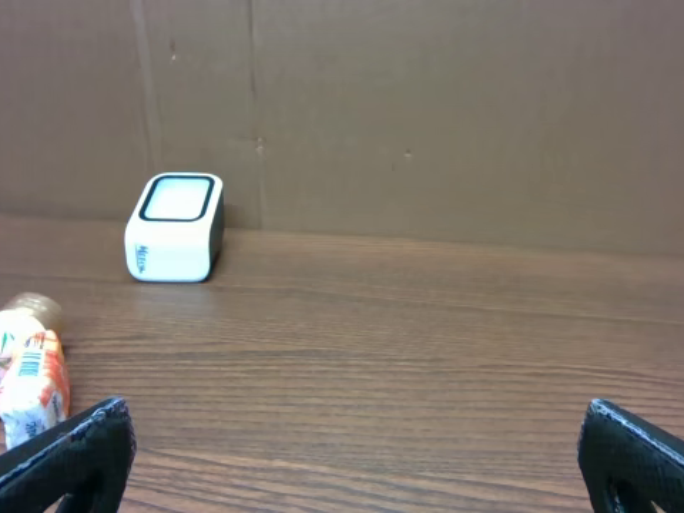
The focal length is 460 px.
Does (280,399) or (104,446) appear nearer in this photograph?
(104,446)

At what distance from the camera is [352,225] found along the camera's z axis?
643 mm

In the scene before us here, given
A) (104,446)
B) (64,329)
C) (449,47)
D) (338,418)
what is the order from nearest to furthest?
(104,446) → (338,418) → (64,329) → (449,47)

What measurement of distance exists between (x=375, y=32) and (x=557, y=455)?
0.468 m

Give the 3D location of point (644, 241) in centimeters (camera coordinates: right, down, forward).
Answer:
(40.9, -2.0, 60.8)

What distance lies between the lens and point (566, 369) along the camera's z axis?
1.290 ft

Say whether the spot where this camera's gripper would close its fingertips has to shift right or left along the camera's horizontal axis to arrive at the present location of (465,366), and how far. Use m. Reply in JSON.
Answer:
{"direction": "right", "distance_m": 0.104}

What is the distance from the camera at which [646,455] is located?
0.238 ft

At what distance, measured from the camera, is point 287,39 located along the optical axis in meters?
0.548

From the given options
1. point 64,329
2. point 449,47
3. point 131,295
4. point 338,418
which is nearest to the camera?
point 338,418

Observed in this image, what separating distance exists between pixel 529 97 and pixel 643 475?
553 millimetres

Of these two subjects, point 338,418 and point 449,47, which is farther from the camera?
point 449,47

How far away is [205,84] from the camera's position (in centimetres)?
58.1

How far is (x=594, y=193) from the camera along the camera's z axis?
587 mm

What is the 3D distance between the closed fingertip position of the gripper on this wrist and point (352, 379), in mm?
290

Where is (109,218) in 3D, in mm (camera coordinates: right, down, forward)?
(-336, -55, 674)

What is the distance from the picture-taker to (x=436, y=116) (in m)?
0.568

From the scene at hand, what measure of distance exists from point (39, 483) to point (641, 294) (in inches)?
23.11

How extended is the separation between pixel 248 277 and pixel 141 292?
0.369ft

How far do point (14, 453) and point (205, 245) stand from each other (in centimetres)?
43.7

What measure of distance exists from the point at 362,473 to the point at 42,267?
0.451 meters

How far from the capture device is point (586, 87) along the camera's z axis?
0.534m

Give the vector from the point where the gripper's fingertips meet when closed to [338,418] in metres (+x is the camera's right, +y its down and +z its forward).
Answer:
(-0.004, 0.084, 0.243)

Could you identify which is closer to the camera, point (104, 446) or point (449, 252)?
point (104, 446)

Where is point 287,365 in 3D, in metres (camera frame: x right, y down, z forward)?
(-0.046, 0.092, 0.392)

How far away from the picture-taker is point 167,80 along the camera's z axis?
584 mm

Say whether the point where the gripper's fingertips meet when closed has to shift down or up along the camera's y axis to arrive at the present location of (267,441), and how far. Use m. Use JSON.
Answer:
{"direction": "down", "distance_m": 0.092}
